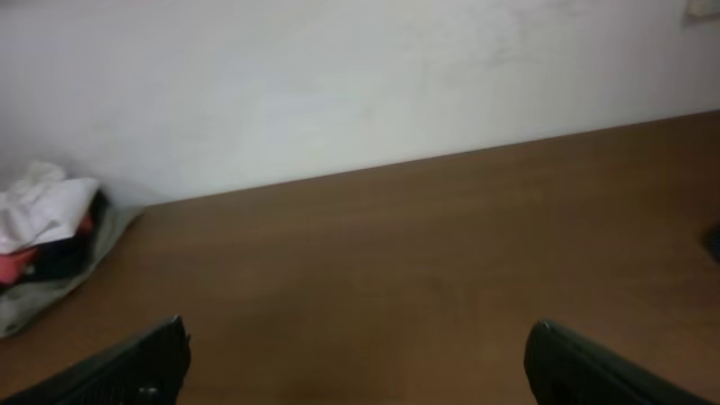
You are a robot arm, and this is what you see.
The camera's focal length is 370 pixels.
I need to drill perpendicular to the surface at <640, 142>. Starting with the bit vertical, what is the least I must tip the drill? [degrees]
Approximately 0 degrees.
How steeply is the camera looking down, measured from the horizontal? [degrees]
Approximately 35 degrees.
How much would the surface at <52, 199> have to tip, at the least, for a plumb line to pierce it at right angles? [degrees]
Approximately 12 degrees.
